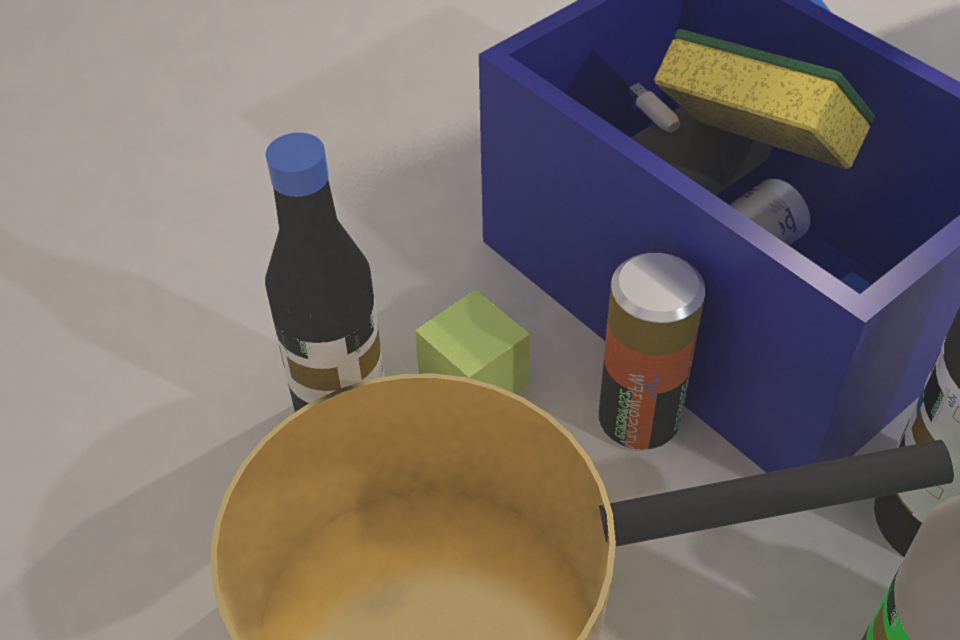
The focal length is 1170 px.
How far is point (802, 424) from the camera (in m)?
0.678
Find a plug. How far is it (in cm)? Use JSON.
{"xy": [654, 108], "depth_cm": 79.1}
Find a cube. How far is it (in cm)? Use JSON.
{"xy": [475, 344], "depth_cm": 73.9}
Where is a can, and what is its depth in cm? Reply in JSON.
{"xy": [649, 349], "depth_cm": 66.5}
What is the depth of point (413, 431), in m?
0.679
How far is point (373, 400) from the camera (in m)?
0.652
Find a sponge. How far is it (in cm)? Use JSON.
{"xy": [766, 97], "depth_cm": 69.1}
